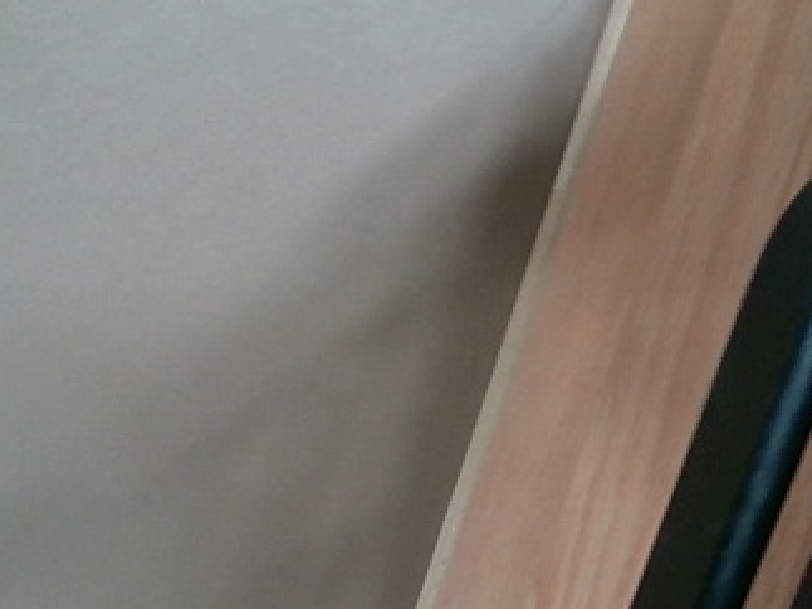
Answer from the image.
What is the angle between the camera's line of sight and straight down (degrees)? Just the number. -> 17
